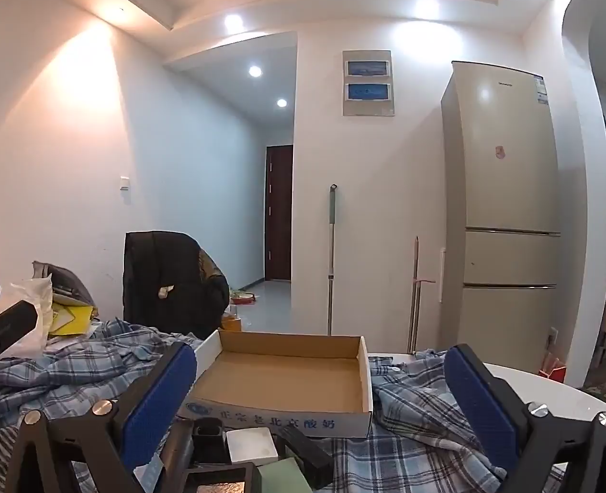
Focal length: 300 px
<question>Is point (557, 262) in front of point (200, 75), as seen from the camera? Answer in JSON.</question>
<answer>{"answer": true}</answer>
<question>What distance is there between point (328, 64) and point (172, 302), in metres? Answer in JSON.</question>
<answer>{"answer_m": 1.78}</answer>
<question>Of the two, point (172, 302) and point (325, 66), which is closest to the camera? Answer in JSON.</question>
<answer>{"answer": "point (172, 302)"}</answer>
